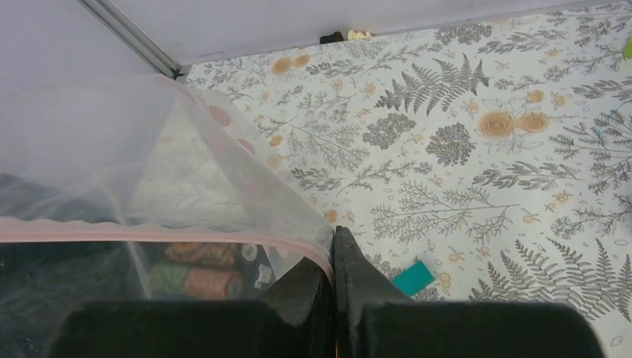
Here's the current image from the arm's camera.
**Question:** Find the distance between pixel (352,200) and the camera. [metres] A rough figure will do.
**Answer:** 0.49 m

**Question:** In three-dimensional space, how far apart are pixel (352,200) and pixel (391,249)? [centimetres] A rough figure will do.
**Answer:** 9 cm

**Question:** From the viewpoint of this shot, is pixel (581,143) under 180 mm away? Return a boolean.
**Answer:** False

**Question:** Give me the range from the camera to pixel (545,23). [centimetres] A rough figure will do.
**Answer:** 49 cm

